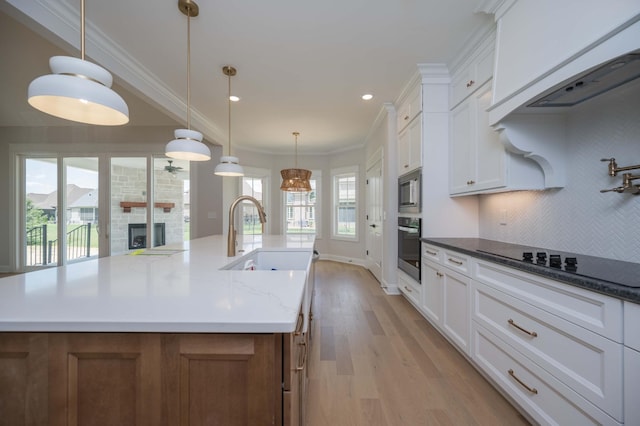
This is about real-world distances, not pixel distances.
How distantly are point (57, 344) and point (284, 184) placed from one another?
11.3ft

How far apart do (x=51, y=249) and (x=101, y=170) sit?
1.65 m

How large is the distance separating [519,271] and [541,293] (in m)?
0.15

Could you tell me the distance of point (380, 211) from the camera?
13.6 feet

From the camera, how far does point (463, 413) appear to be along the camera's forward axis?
1.48 metres

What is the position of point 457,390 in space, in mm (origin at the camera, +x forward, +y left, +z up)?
(1665, -909, -1173)

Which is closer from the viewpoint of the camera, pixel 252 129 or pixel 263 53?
pixel 263 53

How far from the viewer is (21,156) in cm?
452

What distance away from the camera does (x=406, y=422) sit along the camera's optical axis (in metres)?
1.42

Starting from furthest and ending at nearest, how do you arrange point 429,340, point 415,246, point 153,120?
point 153,120
point 415,246
point 429,340

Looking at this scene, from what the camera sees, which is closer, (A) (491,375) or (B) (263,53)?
(A) (491,375)

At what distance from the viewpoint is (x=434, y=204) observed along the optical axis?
2656 mm

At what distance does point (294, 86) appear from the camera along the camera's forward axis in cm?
301

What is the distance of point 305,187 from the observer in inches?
160

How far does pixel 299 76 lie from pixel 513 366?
3.05 meters

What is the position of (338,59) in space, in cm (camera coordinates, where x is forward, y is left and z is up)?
(249, -18, 152)

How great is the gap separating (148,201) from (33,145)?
2319mm

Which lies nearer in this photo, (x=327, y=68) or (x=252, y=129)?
(x=327, y=68)

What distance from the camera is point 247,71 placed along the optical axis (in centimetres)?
270

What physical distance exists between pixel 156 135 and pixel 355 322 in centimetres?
453

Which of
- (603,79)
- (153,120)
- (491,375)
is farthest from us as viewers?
(153,120)

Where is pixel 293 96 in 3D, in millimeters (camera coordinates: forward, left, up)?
(3270, 344, 1512)

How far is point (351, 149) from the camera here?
5.70 meters
